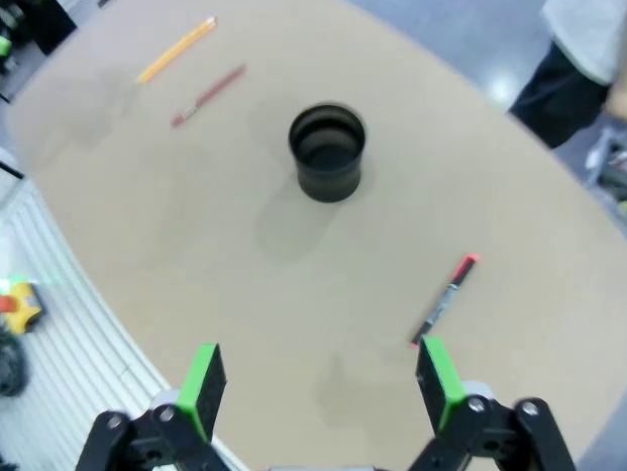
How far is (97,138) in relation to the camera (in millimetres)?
518

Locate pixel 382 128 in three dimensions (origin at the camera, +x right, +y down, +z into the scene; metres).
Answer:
(0.093, -0.145, 0.480)

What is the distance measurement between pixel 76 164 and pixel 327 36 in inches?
18.01

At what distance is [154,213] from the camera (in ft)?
1.571

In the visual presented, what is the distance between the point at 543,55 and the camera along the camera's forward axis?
1.557 m

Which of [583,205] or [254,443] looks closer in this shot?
[254,443]

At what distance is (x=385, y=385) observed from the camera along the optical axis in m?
0.407

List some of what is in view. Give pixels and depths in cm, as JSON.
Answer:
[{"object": "holder", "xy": [327, 150], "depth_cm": 46.4}]

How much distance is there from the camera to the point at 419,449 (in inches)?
15.13

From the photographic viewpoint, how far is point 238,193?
475mm

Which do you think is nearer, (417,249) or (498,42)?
(417,249)

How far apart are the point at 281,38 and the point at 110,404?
0.701m

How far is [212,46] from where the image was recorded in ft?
1.766

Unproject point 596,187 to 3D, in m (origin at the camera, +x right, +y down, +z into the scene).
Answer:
(1.172, -0.210, 1.195)

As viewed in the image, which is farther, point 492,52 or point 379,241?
point 492,52

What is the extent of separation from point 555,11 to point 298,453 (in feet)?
3.259

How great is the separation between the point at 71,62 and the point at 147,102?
0.888ft

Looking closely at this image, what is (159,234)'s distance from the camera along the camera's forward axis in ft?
1.548
